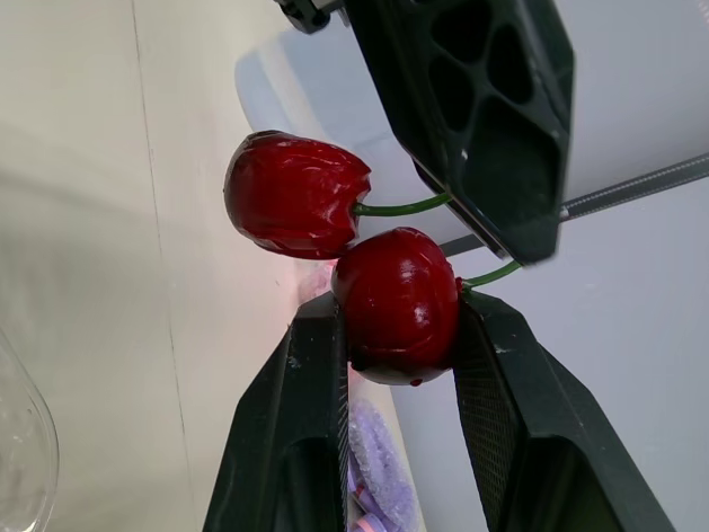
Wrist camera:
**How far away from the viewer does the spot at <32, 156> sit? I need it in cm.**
23.8 cm.

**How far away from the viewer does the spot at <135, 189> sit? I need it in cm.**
30.1 cm.

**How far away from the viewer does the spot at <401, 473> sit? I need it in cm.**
44.2 cm.

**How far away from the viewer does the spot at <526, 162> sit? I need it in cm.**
7.4 cm.

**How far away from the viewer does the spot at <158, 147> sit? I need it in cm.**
33.5 cm.

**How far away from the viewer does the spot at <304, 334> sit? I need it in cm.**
7.4 cm.

